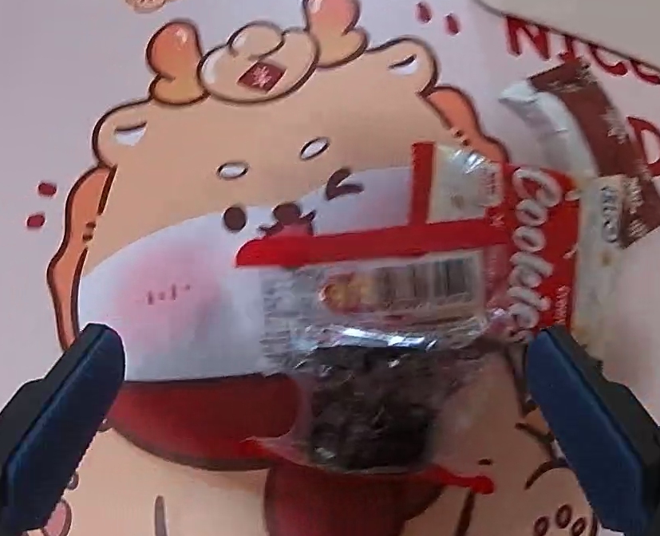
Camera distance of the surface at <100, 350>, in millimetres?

102 millimetres

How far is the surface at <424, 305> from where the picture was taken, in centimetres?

15.2 centimetres

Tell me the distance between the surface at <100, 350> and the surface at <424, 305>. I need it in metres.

0.096 metres

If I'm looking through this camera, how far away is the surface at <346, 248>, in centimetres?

16.0 centimetres

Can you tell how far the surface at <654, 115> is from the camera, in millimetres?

193 millimetres

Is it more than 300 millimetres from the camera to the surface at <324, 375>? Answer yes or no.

no

